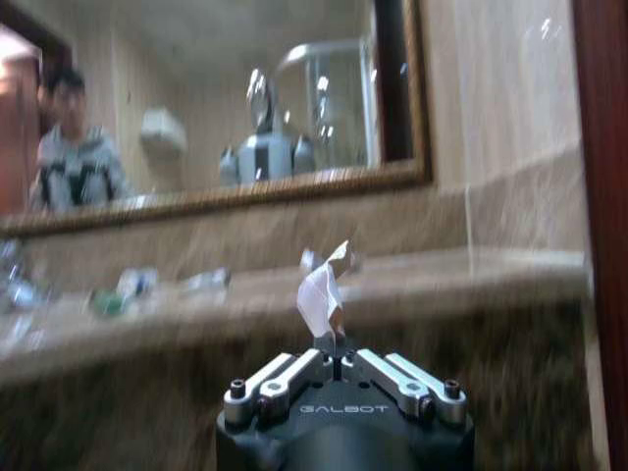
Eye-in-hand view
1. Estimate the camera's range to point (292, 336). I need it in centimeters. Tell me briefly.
Looking through the camera, point (292, 336) is about 40.6 cm away.
